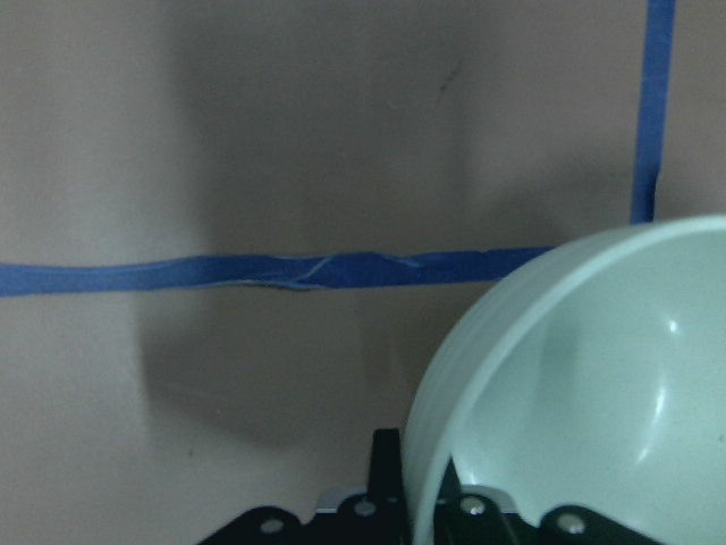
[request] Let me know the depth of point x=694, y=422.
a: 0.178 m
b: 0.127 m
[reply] a
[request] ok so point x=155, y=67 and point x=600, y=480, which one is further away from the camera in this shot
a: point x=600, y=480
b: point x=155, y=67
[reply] a
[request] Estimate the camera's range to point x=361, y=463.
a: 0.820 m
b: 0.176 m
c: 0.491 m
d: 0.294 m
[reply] b
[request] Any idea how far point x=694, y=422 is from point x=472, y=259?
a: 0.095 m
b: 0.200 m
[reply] a
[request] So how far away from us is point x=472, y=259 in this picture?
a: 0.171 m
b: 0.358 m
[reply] a
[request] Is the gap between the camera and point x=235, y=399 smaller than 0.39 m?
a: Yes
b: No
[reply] a
